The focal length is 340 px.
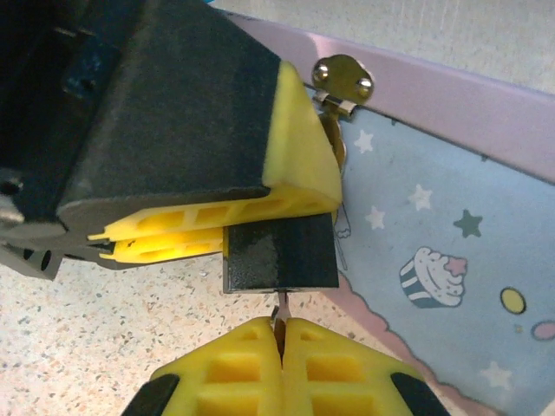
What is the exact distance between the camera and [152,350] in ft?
0.597

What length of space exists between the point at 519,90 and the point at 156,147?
2.95 inches

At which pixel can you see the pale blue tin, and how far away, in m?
(451, 225), 0.090 m

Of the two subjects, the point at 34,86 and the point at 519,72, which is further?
the point at 519,72

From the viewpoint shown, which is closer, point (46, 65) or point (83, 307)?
point (46, 65)

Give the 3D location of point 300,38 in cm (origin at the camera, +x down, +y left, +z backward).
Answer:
(-5.6, -0.7, -10.9)

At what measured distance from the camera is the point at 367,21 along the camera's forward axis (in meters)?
0.455

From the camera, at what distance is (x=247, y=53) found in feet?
0.250

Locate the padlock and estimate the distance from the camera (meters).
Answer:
(279, 251), 0.089 meters

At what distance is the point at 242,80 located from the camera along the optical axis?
0.073m

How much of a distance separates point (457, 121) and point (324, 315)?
5.01 inches

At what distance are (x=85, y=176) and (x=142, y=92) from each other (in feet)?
0.063

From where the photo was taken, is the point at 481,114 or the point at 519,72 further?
the point at 519,72

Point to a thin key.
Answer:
[279,307]

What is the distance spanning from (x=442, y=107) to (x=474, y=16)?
0.440 m

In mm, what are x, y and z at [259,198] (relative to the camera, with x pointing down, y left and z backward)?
(-3, 4, -71)

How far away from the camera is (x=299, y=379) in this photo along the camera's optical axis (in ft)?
0.205

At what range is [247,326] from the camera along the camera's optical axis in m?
0.085

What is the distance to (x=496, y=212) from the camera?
0.081 m

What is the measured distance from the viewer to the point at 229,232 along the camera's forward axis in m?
0.090
